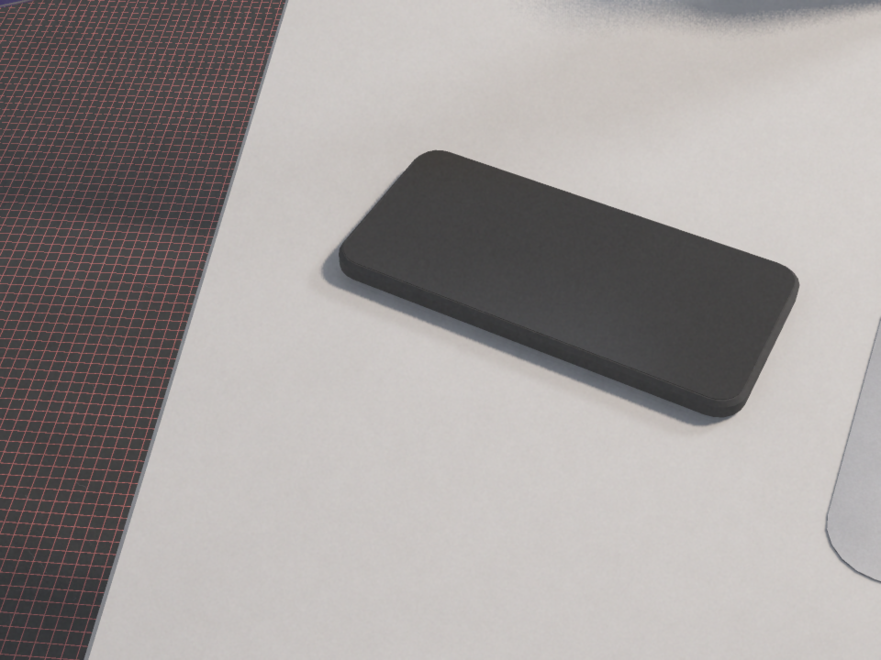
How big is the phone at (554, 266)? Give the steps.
Physical size ≈ 15.3 cm
Edge pixels: (380, 199), (771, 350)
Size in the image = sqrt((771 - 380)^2 + (350 - 199)^2) = 419 px
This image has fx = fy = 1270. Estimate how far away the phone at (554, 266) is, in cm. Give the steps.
Depth = focal length * physical size / size in the image = 1270 * 15.3 / 419 = 46.4 cm
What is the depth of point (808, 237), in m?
0.47
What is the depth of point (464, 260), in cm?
45.3
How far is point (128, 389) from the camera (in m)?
1.21
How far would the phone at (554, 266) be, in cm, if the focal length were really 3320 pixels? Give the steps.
Depth = focal length * physical size / size in the image = 3320 * 15.3 / 419 = 121.2 cm
